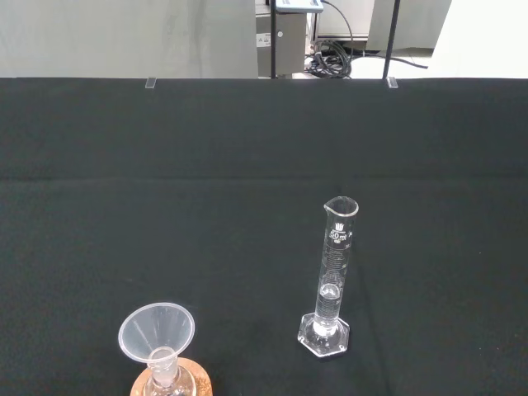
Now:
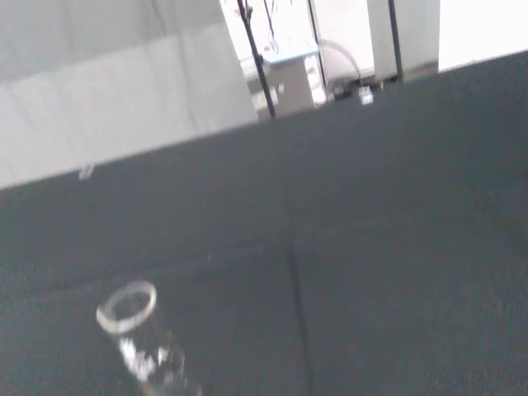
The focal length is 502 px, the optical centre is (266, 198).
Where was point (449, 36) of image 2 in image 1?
[447, 37]
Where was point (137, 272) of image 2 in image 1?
[217, 180]
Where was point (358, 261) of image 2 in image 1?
[385, 209]
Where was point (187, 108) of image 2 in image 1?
[193, 29]
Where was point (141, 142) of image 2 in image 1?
[141, 50]
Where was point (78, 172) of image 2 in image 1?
[145, 81]
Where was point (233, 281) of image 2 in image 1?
[295, 203]
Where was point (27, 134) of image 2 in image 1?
[34, 13]
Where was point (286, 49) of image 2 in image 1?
out of view
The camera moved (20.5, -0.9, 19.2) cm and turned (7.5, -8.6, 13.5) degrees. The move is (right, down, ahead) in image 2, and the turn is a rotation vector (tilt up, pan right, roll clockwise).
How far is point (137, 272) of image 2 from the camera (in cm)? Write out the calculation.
Same point in image 1: (217, 180)
Lens distortion: small
With the camera's turn undone = (217, 180) rotated by (-7.5, 8.6, -13.5) degrees = (297, 248)
Disparity in x = 297 − 137 = 160 px
Pixels from centre = 297 − 266 = 31 px
Depth = (focal length × move right − pixels from centre × move ahead) ÷ disparity = (502 × 20.5 − 31 × 19.2) ÷ 160 = (10291 − 595.2) ÷ 160 = 9695.8 ÷ 160 = 60.6 cm
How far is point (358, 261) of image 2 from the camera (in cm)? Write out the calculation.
Same point in image 1: (385, 209)
Lens distortion: small
With the camera's turn undone = (385, 209) rotated by (-7.5, 8.6, -13.5) degrees = (476, 238)
Disparity in x = 476 − 358 = 118 px
Pixels from centre = 476 − 266 = 210 px
Depth = (focal length × move right − pixels from centre × move ahead) ÷ disparity = (502 × 20.5 − 210 × 19.2) ÷ 118 = (10291 − 4032) ÷ 118 = 6259 ÷ 118 = 53.0 cm
